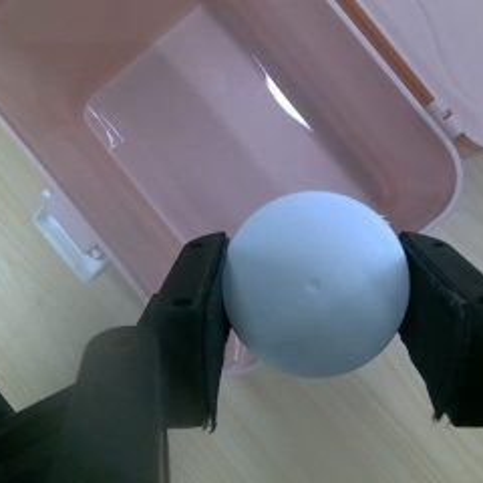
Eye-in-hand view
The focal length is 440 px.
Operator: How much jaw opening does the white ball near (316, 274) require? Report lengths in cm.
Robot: 3.7cm
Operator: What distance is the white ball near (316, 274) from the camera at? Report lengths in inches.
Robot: 3.3in
